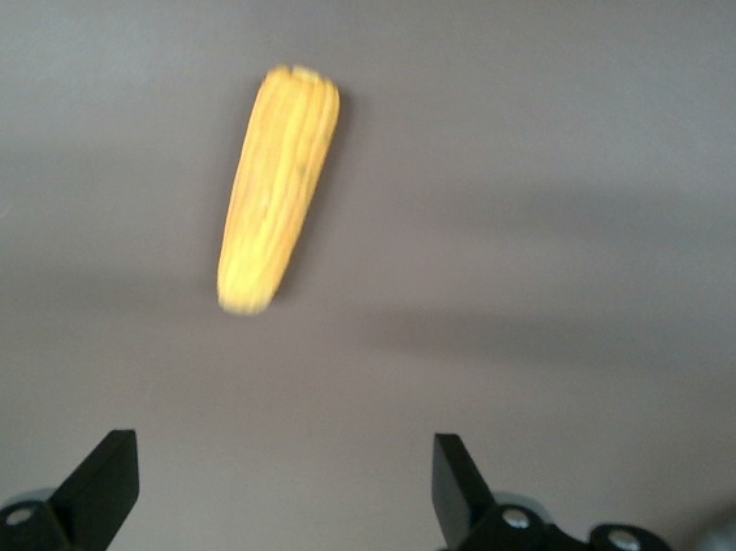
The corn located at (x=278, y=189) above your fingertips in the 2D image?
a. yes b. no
a
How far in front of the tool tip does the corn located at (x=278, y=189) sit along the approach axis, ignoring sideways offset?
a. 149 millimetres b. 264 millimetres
a
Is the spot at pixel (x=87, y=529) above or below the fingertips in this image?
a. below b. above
a
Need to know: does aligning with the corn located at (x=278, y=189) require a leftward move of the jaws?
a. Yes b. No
a
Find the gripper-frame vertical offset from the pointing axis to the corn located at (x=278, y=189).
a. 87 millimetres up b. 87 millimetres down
a
